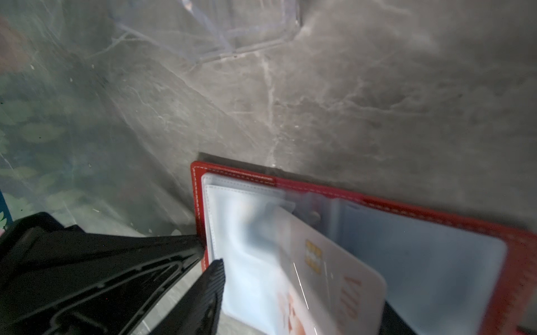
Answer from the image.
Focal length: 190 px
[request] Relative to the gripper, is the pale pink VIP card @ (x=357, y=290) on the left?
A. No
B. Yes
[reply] A
